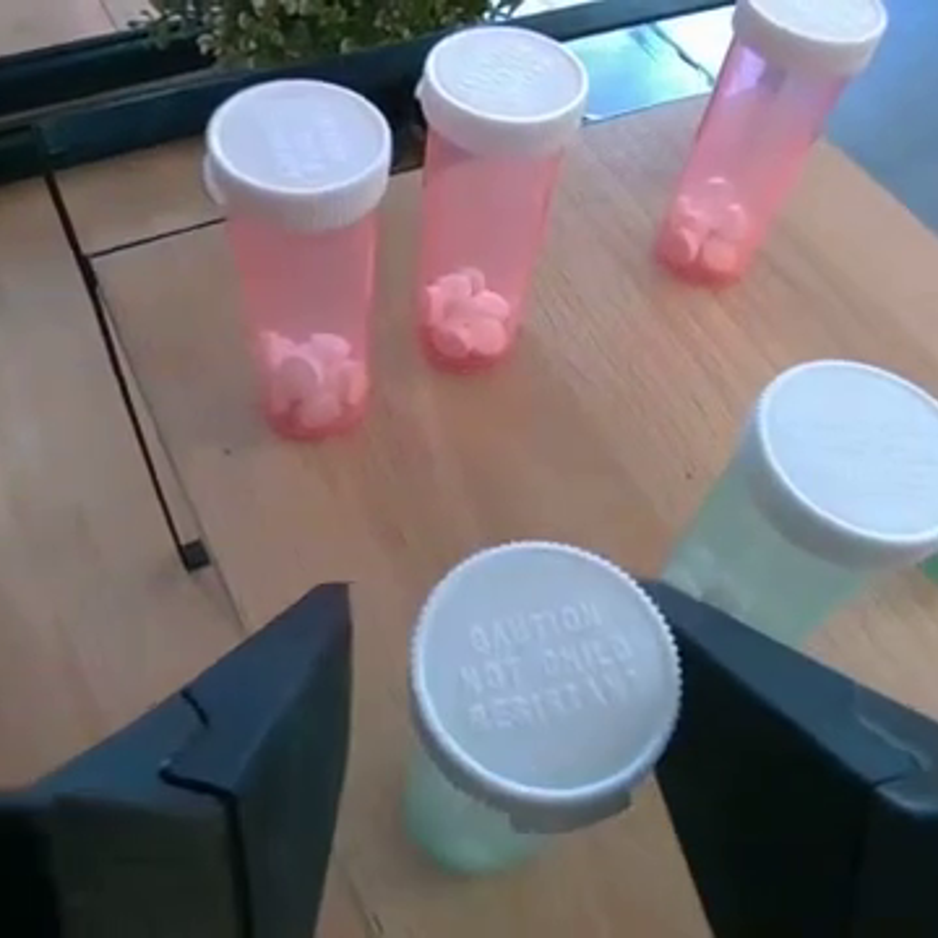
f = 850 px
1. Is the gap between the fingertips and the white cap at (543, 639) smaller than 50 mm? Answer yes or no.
yes
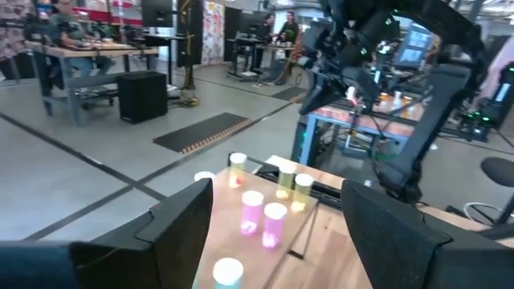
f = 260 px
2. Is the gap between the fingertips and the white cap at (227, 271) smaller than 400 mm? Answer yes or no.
yes
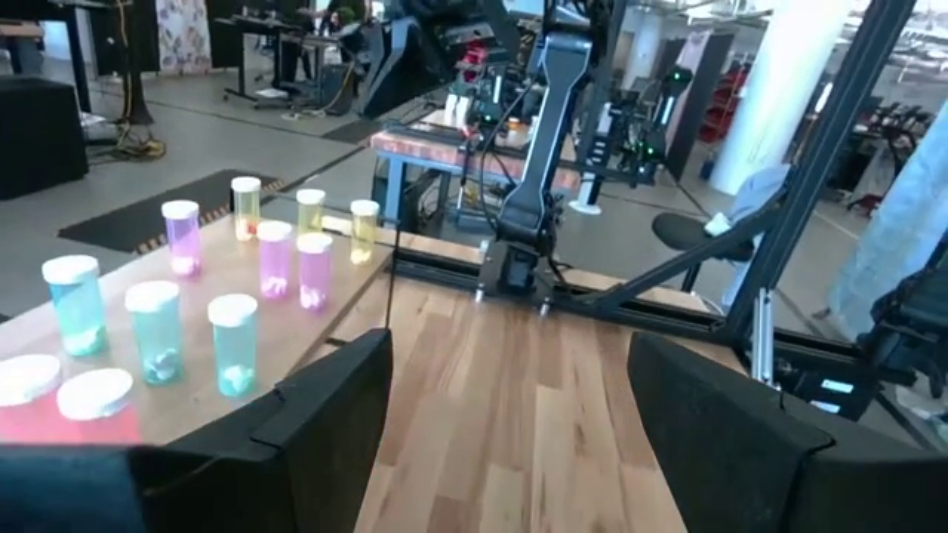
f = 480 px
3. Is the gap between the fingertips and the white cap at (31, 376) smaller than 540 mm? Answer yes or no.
yes
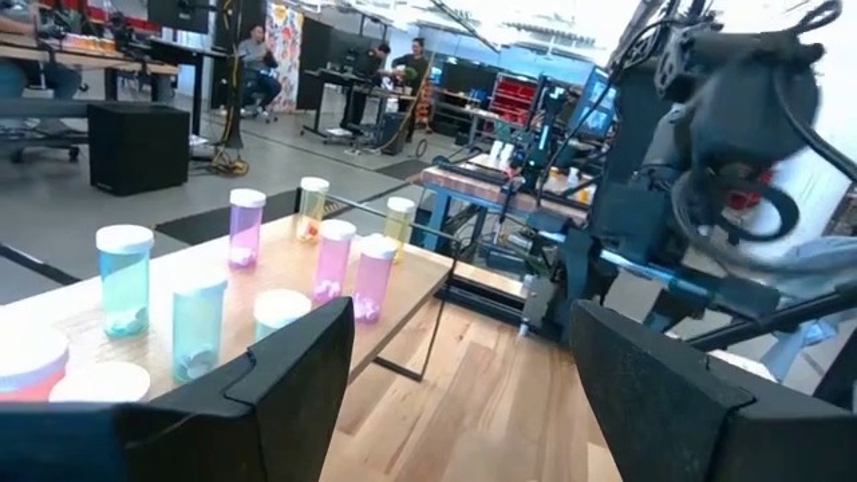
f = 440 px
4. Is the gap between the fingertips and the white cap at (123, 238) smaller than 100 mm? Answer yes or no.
no
